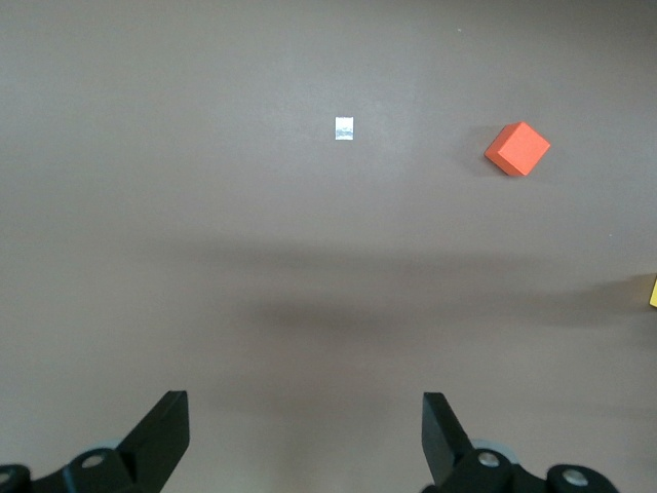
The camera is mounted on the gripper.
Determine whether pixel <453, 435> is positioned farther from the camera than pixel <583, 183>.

no

